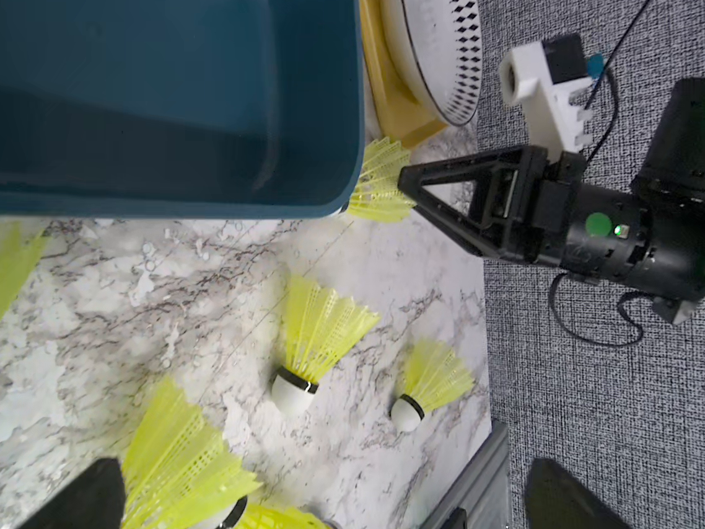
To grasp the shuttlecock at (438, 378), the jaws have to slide right.
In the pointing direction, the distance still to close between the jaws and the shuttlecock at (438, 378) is 8.5 inches.
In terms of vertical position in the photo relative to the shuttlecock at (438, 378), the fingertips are further down.
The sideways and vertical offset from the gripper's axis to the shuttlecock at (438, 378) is 4.3 inches right and 7.1 inches down.
